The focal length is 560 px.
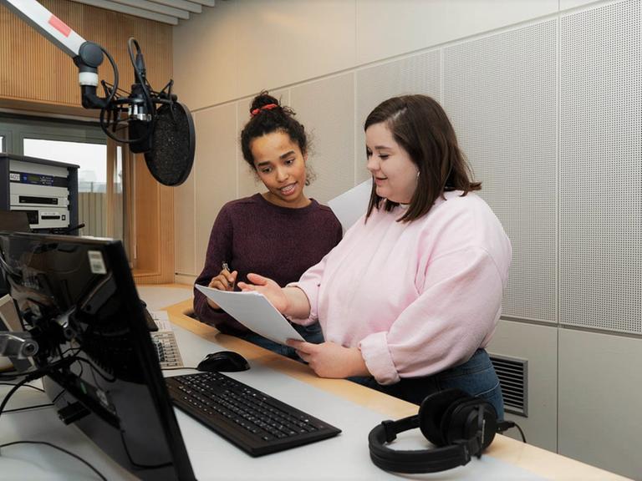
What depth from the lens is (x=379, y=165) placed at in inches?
56.1

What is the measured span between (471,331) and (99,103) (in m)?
1.03

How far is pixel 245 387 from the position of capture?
1216 mm

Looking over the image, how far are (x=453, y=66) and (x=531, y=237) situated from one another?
2.91 ft

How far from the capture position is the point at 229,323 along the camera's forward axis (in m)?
1.93

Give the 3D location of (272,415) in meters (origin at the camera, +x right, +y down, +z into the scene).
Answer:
(-0.09, 0.33, 1.05)

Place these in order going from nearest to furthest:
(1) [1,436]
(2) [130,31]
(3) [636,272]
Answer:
(1) [1,436] < (3) [636,272] < (2) [130,31]

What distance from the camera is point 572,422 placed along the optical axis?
90.0 inches

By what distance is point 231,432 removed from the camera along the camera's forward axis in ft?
3.20

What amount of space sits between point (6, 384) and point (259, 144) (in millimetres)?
1135

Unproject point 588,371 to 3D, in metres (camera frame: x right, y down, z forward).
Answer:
(1.07, 0.52, 2.24)

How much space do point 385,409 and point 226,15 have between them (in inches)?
145

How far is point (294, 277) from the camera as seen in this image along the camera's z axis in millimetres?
2090

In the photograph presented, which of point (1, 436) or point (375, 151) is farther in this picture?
point (375, 151)

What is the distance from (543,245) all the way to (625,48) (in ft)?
2.65

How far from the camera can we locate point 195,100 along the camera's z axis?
447 centimetres

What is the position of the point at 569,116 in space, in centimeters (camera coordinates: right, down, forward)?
(100, -50, 225)

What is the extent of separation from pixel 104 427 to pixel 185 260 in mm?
3864

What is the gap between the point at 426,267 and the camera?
4.24 ft

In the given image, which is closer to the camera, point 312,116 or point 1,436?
point 1,436

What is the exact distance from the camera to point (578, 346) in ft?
7.44

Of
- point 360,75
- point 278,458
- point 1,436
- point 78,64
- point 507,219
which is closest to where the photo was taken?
point 278,458
